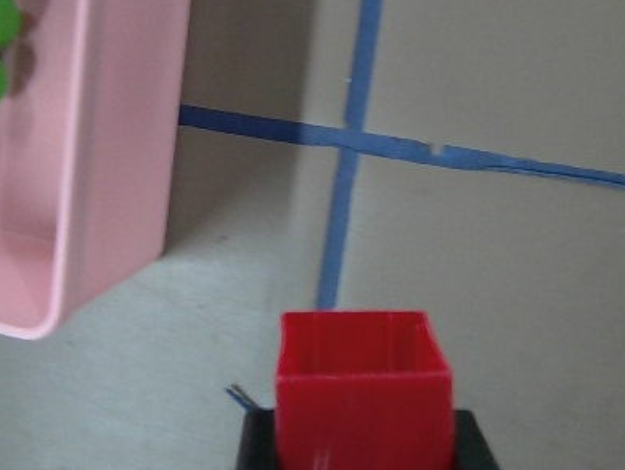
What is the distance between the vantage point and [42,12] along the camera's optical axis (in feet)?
1.204

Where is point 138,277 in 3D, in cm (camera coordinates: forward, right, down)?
(37.8, -8.7, 2.1)

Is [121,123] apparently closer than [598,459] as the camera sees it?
Yes

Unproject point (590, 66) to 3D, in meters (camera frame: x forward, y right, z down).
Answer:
(0.310, 0.116, -0.070)

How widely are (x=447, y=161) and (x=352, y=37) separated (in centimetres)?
7.0

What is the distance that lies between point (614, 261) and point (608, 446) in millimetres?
81

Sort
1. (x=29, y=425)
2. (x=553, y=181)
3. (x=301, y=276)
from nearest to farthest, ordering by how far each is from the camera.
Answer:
(x=553, y=181) → (x=301, y=276) → (x=29, y=425)

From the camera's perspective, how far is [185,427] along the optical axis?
383 mm

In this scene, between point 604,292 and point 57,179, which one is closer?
point 604,292

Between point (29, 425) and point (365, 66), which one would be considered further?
point (29, 425)

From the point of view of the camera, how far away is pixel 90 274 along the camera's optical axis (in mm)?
292

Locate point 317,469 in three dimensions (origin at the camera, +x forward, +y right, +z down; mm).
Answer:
(137, 1, 42)

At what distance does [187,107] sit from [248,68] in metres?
0.036

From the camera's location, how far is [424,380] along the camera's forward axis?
0.135 meters

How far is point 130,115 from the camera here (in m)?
0.304

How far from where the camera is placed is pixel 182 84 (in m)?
0.356

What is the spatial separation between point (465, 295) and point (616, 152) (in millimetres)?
88

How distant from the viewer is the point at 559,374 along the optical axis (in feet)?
1.085

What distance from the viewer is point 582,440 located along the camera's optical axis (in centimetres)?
33.3

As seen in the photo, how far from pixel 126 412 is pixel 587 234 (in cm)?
24.2

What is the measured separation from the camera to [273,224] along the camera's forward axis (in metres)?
0.355

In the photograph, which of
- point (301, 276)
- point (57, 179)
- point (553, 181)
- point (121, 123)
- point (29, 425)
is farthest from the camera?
point (29, 425)
